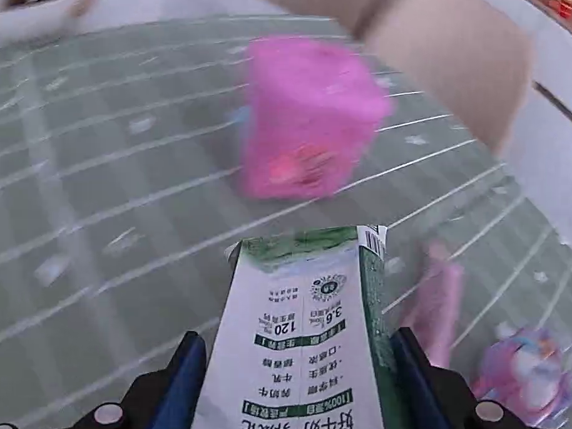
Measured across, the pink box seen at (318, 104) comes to 7.8 centimetres.
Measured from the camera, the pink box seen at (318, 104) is 19.7 centimetres away.
